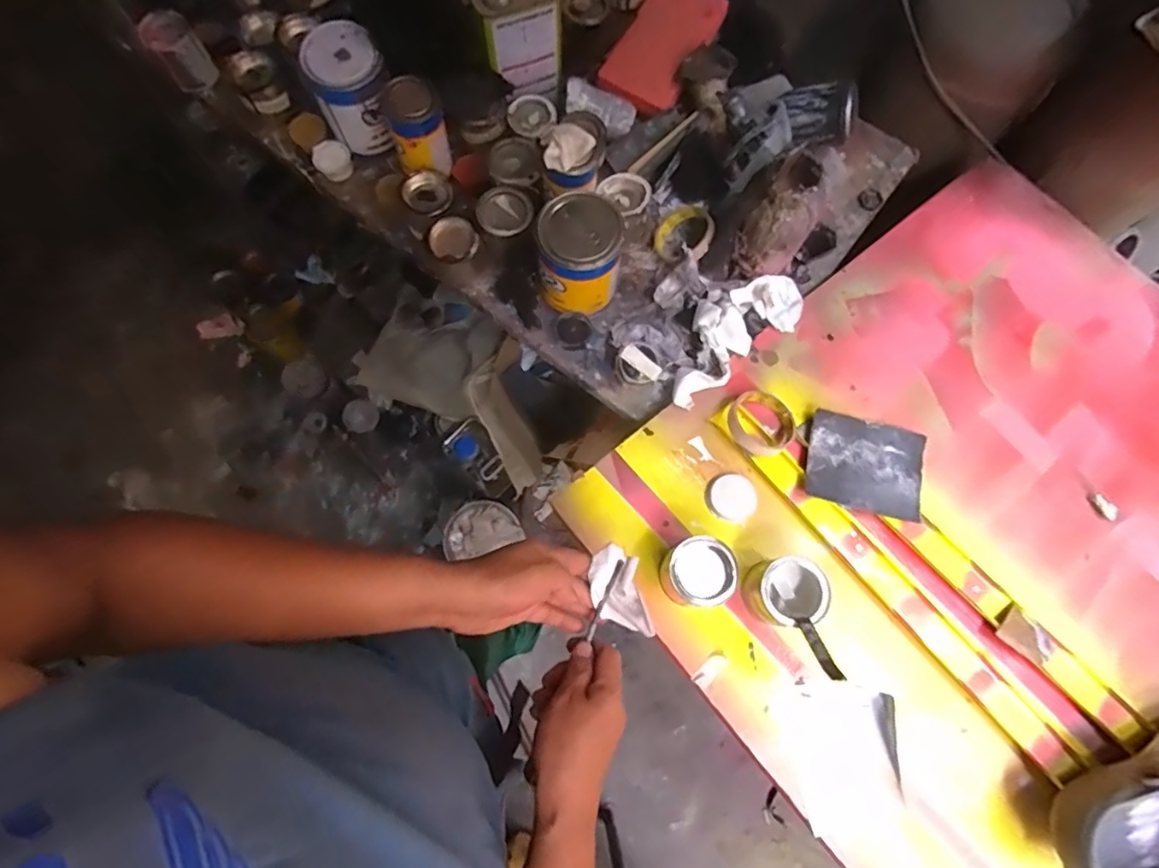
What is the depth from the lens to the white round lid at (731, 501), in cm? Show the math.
Edges: (705, 497), (758, 497)
Physical span across the line of sight ≈ 6.4 cm
Span in the image = 758 - 705 = 53 px
Focal length ≈ 570 px
Depth = focal length * physical span / span in the image = 570 * 6.4 / 53 = 68.8 cm
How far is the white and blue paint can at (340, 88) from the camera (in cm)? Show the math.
Edges: (327, 21), (369, 156)
Physical span across the line of sight ≈ 19.1 cm
Span in the image = sqrt((369 - 327)^2 + (156 - 21)^2) = 141 px
Depth = focal length * physical span / span in the image = 570 * 19.1 / 141 = 77.2 cm
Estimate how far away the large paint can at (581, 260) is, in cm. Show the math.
Edges: (580, 192), (581, 314)
Physical span across the line of sight ≈ 15.6 cm
Span in the image = sqrt((581 - 580)^2 + (314 - 192)^2) = 122 px
Depth = focal length * physical span / span in the image = 570 * 15.6 / 122 = 72.9 cm
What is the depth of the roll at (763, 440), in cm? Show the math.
Edges: (726, 422), (795, 422)
Physical span across the line of sight ≈ 8.5 cm
Span in the image = 795 - 726 = 69 px
Depth = focal length * physical span / span in the image = 570 * 8.5 / 69 = 70.2 cm
